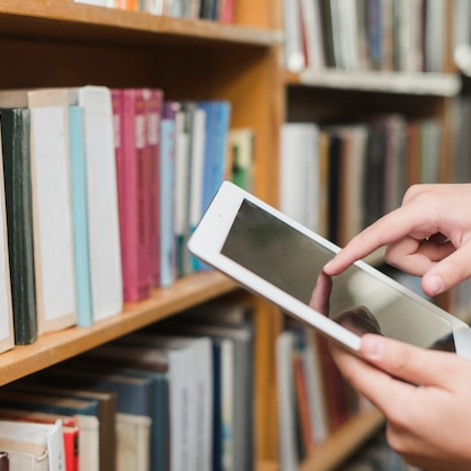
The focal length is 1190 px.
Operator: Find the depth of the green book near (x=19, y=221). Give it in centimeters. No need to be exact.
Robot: Relative to the camera, the green book near (x=19, y=221) sits at a depth of 98cm.
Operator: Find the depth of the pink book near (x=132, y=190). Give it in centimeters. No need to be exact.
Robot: Relative to the camera, the pink book near (x=132, y=190) sits at a depth of 112cm.
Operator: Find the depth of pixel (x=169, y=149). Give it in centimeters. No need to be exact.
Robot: Relative to the camera, pixel (x=169, y=149) sits at a depth of 119cm.
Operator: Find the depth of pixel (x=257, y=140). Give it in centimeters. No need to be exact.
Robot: Relative to the camera, pixel (x=257, y=140) sits at a depth of 136cm.
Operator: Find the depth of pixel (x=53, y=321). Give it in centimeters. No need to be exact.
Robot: Relative to the camera, pixel (x=53, y=321) sits at a depth of 103cm.
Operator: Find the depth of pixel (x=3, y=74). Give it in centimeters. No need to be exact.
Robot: Relative to the camera, pixel (x=3, y=74) sits at a depth of 121cm.
